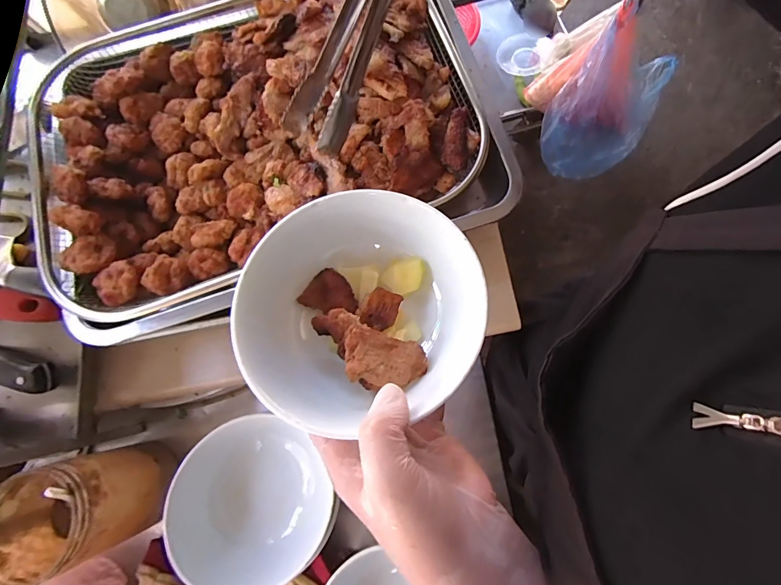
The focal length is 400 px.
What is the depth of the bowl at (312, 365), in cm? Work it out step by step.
Edge pixels: (230, 314), (487, 314)
Real size ≈ 16.6 cm
Apparent size = 487 - 230 = 257 px
Distance = focal length * real size / apparent size = 400 * 16.6 / 257 = 25.8 cm
